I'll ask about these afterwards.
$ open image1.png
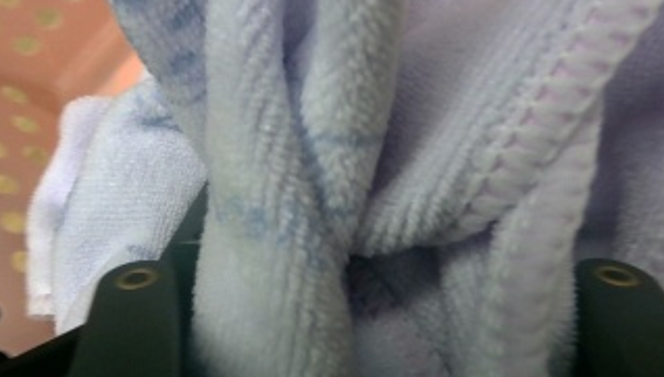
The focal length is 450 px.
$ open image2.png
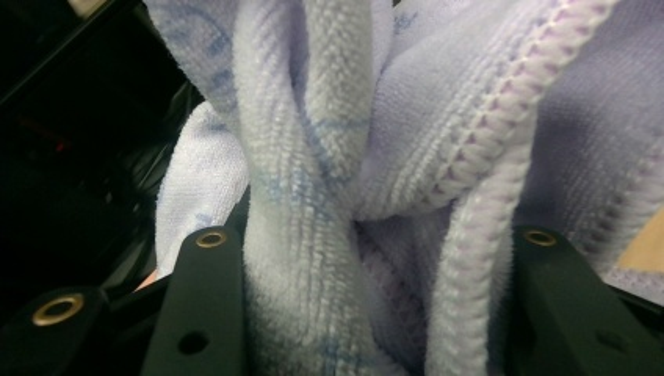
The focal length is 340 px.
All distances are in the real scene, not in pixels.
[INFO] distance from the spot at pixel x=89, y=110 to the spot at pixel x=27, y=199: 51.4 cm.
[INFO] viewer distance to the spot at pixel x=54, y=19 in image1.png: 17.1 cm.
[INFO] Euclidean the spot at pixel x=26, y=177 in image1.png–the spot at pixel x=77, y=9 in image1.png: 6.8 cm.
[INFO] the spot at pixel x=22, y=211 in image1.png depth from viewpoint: 14.5 cm.
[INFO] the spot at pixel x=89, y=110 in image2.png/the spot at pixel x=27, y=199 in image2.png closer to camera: The spot at pixel x=27, y=199 in image2.png.
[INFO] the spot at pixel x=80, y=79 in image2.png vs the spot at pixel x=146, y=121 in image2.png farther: The spot at pixel x=146, y=121 in image2.png.
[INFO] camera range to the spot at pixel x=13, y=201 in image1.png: 14.5 cm.
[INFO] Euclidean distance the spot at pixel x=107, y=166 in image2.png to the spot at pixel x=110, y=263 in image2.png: 48.7 cm.
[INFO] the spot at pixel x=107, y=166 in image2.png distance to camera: 163.8 cm.
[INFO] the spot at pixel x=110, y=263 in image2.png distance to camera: 145.4 cm.
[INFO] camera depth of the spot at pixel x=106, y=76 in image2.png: 151.0 cm.
